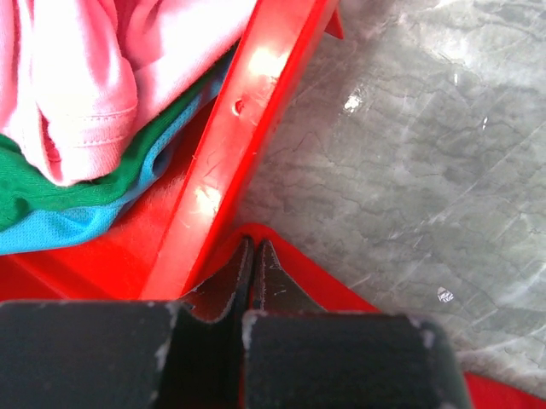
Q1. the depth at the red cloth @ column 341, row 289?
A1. The red cloth @ column 341, row 289 has a depth from the camera of 15.9 centimeters.

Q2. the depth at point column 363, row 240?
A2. Point column 363, row 240 has a depth from the camera of 15.5 centimeters.

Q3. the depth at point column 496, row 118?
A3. Point column 496, row 118 has a depth from the camera of 12.9 centimeters.

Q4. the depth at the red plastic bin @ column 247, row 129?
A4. The red plastic bin @ column 247, row 129 has a depth from the camera of 8.7 centimeters.

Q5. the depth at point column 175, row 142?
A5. Point column 175, row 142 has a depth from the camera of 14.9 centimeters.

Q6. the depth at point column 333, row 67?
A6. Point column 333, row 67 has a depth from the camera of 14.1 centimeters.

